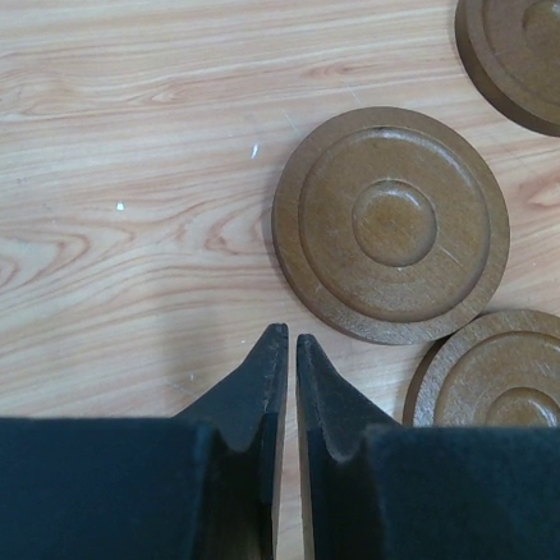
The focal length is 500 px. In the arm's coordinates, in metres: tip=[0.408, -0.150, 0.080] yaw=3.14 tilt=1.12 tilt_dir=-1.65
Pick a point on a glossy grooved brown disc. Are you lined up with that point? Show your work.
Glossy grooved brown disc: at (391, 225)
Going straight down, the gripper lands at: (268, 358)
Gap right in the image ≈ 0.054 m
Gap up in the image ≈ 0.062 m
Image right, in the arm's axes = (cos(yaw), sin(yaw)) = (cos(3.14), sin(3.14)) = (-1.000, 0.002)
Image up, in the arm's axes = (-sin(yaw), cos(yaw)) = (-0.002, -1.000)
Move = gap right × image right + gap up × image up = 0.054 × (-1.000, 0.002) + 0.062 × (-0.002, -1.000) = (-0.054, -0.062) m
Target = tip + move = (0.408, -0.150) + (-0.054, -0.062) = (0.354, -0.212) m
Length of the move = √((-0.054)² + (-0.062)²) = 0.082 m
Lined up (within 0.02 m)? 0.082 ≥ 0.02, so no
